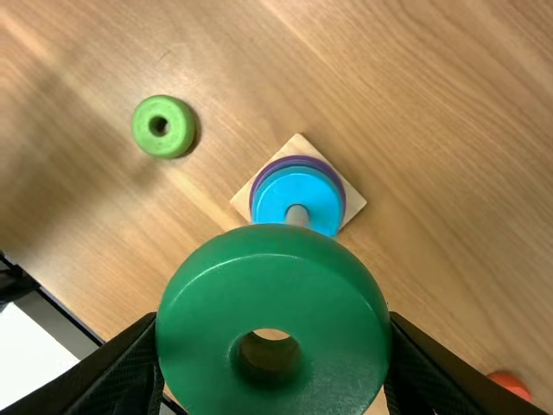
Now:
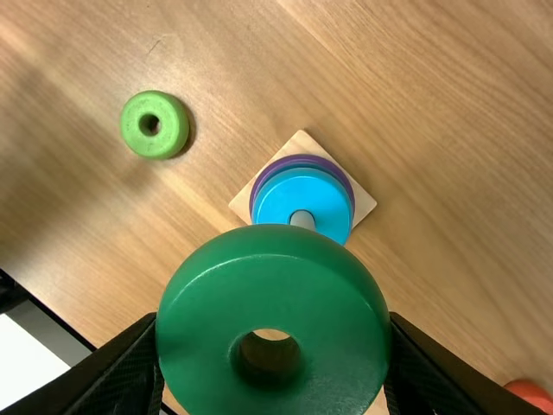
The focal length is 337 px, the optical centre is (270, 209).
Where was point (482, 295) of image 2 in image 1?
[464, 290]
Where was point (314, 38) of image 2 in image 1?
[311, 51]
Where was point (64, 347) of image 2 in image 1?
[69, 337]
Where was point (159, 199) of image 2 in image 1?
[165, 195]
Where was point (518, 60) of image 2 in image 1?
[494, 74]
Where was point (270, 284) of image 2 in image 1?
moved
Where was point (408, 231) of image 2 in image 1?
[395, 229]
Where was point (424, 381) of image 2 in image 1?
on the gripper
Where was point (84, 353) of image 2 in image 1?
[87, 343]
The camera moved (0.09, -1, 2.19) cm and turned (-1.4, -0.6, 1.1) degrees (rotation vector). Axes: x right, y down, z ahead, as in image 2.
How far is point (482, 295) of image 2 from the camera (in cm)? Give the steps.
In image 1: (464, 290)
Lens distortion: small
With the camera's turn undone = (464, 290) rotated by (1.4, 0.6, -1.1) degrees = (469, 278)
Shift in y = 278 - 295 = -17 px
Pixels from centre = 278 - 209 = 69 px
Depth = (focal length * move down - pixels from centre * move ahead) / shift = (337 * (-1) - 69 * 2.19) / (-17) = (-337 - 151.11) / (-17) = -488.11 / (-17) = 28.7 cm
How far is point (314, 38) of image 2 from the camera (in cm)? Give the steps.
In image 1: (311, 51)
Lens distortion: small
With the camera's turn undone = (311, 51) rotated by (1.4, 0.6, -1.1) degrees = (312, 40)
Shift in x = 312 - 314 = -2 px, too small to triangulate
Depth by eye: about 25.5 cm
